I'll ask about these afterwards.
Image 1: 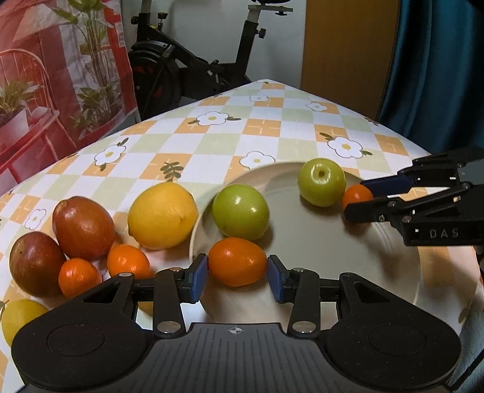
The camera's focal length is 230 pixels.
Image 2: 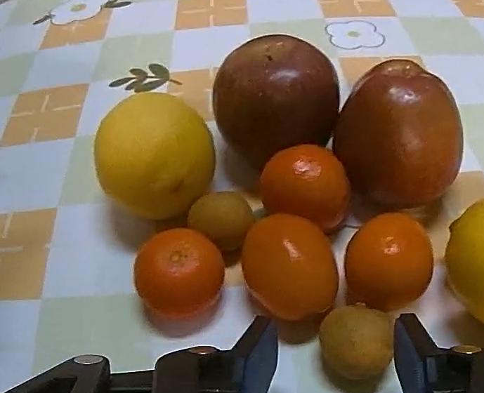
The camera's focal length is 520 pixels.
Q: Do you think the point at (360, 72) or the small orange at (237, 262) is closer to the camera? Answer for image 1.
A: It looks like the small orange at (237, 262) is nearer.
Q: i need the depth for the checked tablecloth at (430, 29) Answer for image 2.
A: Roughly 350 mm.
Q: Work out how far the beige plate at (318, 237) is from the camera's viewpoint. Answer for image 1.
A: Somewhere near 200 mm.
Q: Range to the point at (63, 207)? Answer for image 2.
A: 267 mm from the camera.
